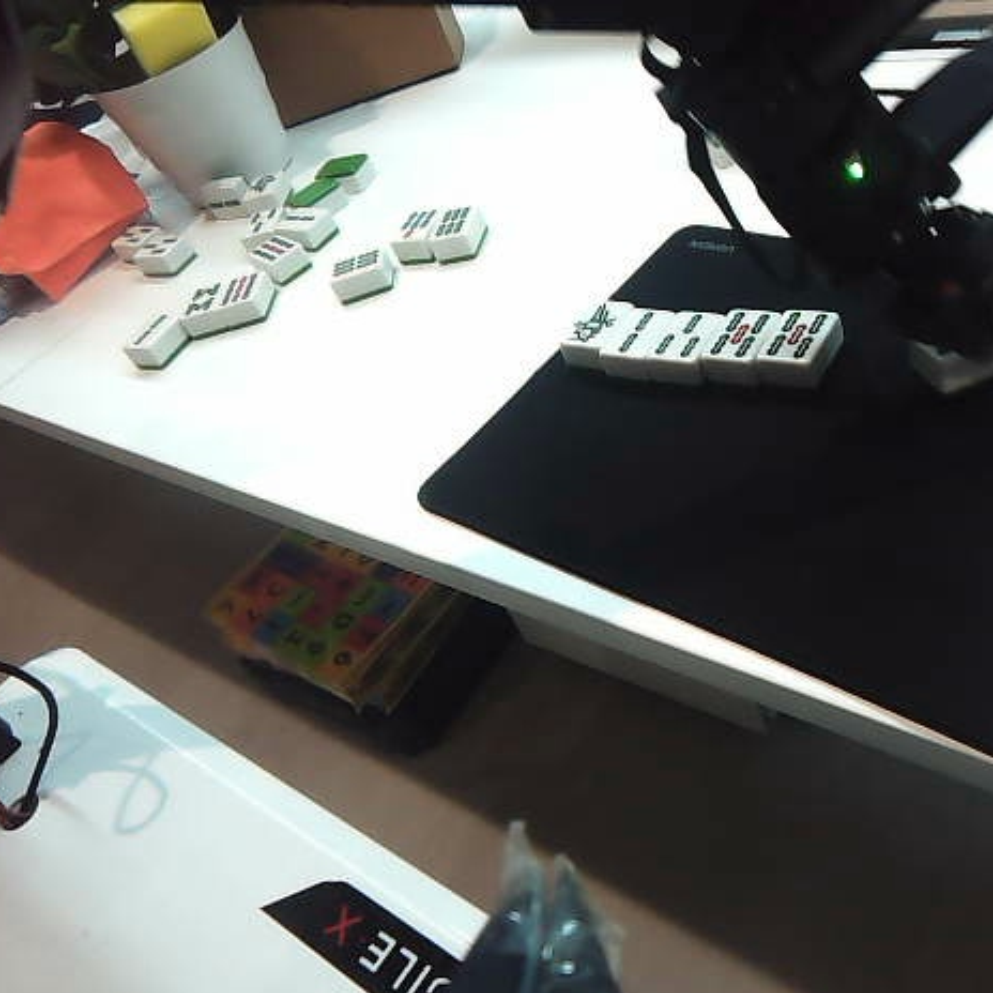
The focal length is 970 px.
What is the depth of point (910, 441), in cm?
48.3
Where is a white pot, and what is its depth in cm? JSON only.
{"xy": [202, 118], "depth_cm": 91.6}
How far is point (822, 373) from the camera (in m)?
0.534
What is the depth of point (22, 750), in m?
0.505
